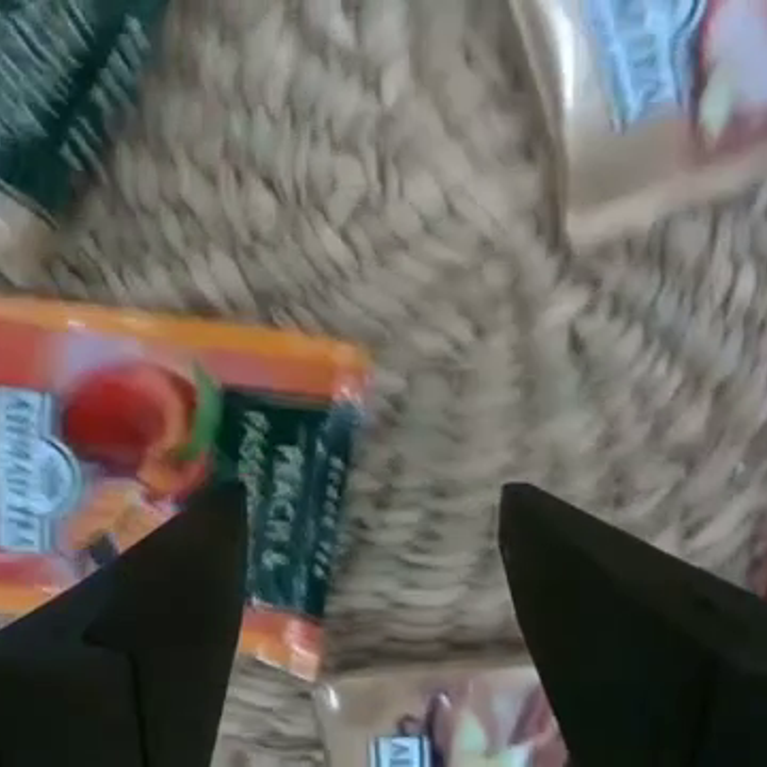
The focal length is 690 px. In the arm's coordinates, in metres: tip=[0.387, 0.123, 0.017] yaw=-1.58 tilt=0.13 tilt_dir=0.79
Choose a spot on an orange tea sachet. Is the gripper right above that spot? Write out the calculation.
Orange tea sachet: at (148, 480)
Where the gripper would land: (375, 466)
Offset right in the picture: about -0.041 m
Offset up in the picture: about -0.003 m
Picture right, in the arm's axes = (cos(yaw), sin(yaw)) = (cos(-1.58), sin(-1.58)) = (-0.009, -1.000)
Picture up, in the arm's axes = (-sin(yaw), cos(yaw)) = (1.000, -0.009)
Move = offset right * picture right + offset up * picture up = -0.041 * (-0.009, -1.000) + (-0.003) * (1.000, -0.009) = (-0.003, 0.041) m
New position = tip + move = (0.387, 0.123) + (-0.003, 0.041) = (0.384, 0.164) m
Length of the move = sqrt((-0.003)^2 + 0.041^2) = 0.041 m
Lined up (within 0.02 m)? 0.041 >= 0.02, so no
